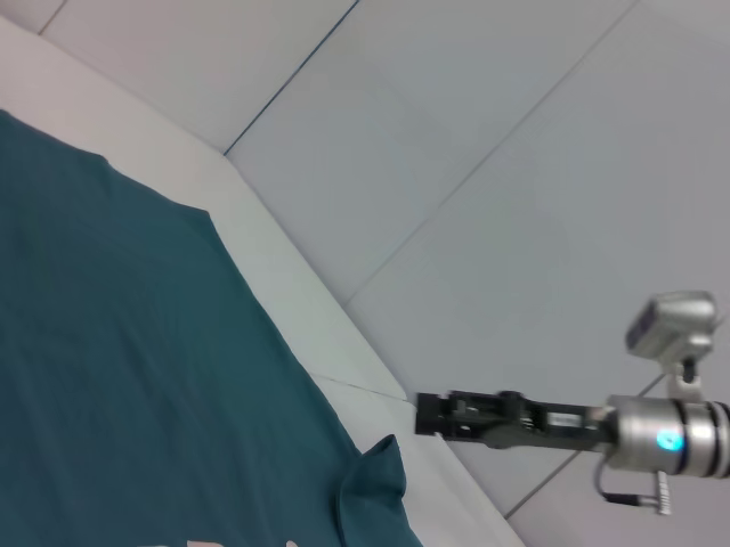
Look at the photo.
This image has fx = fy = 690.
- depth to the surface at 114,163: 75.7 centimeters
- depth to the shirt at pixel 138,377: 46.5 centimeters
- depth to the surface at 696,488: 78.0 centimeters
- depth to the surface at 184,106: 110.0 centimeters
- depth to the surface at 54,160: 63.3 centimeters
- depth to the surface at 595,308: 86.4 centimeters
- the surface at 38,511 z-depth: 31.6 centimeters
